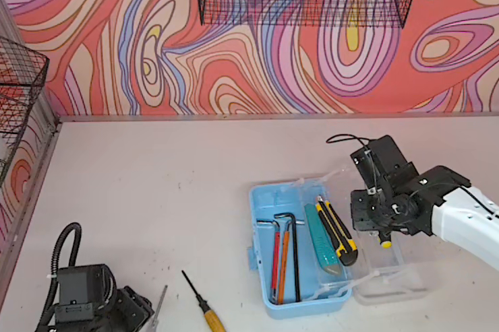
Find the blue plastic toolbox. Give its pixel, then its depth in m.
(303, 256), 0.995 m
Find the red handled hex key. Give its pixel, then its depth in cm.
(276, 246), 100.9 cm
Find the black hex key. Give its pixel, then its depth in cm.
(297, 259), 97.6 cm
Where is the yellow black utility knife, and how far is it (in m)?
(346, 246), 0.900 m
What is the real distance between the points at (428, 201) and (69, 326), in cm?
48.9
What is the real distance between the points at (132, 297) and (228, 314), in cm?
19.4
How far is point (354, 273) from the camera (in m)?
0.899
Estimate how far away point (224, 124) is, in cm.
127.3
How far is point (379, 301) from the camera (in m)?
0.910
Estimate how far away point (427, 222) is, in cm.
61.1
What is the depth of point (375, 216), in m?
0.747
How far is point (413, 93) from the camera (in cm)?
123.6
